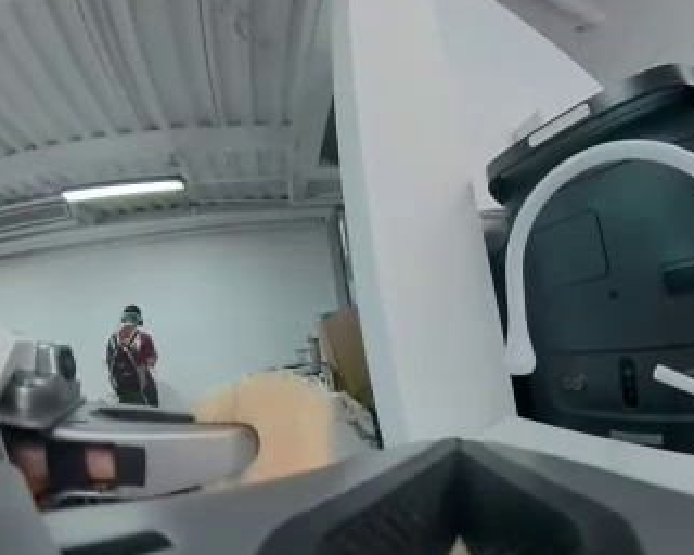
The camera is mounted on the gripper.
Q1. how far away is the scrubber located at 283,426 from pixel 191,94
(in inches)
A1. Looks like 114.4in.

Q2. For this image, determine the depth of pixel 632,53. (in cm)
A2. Looks like 337.1cm.

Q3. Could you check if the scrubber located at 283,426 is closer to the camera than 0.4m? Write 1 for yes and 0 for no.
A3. 1

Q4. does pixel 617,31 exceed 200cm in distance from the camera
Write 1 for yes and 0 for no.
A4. 1

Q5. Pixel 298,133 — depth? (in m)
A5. I'd say 2.648m.

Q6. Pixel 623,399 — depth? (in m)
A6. Depth: 0.391m.

